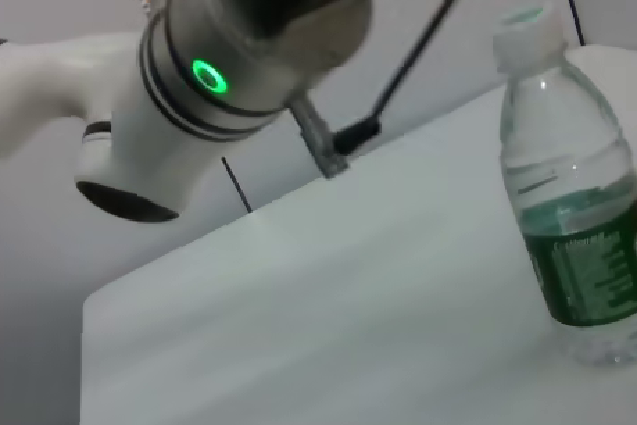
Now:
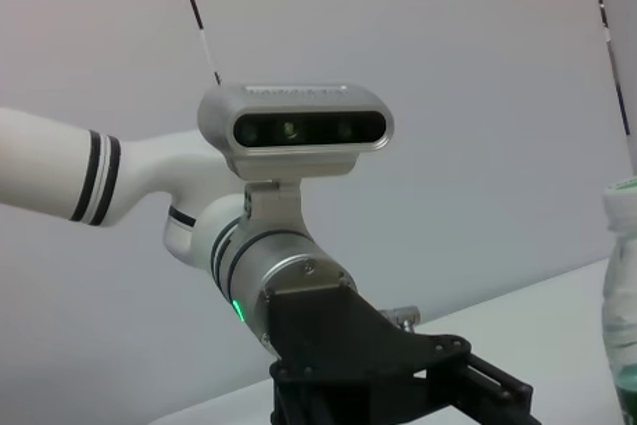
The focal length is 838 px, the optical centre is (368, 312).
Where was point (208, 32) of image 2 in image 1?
out of view
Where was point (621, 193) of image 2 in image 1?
[505, 31]
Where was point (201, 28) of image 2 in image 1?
out of view
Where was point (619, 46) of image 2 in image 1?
out of view
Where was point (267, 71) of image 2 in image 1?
out of view
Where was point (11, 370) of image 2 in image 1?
out of view
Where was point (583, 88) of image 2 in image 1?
out of view
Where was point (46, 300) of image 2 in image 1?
out of view
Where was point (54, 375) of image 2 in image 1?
out of view
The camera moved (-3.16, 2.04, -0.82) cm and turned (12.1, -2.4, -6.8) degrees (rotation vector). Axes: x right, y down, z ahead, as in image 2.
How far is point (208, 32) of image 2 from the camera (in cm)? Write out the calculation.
Match in image 1: out of view, so can't triangulate
Estimated depth: about 81.7 cm
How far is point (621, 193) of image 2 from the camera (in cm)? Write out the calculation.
Match in image 1: (505, 31)
Lens distortion: small
With the camera's turn undone = (505, 31) rotated by (-12.1, 2.4, 6.8) degrees = (555, 235)
Disparity in x = 555 - 621 = -66 px
Pixels from centre = 555 - 368 = 187 px
Depth = (focal length * move right - pixels from centre * move ahead) / disparity = (838 * (-3.16) - 187 * (-0.82)) / (-66) = (-2648.08 - (-153.34)) / (-66) = -2494.74 / (-66) = 37.8 cm
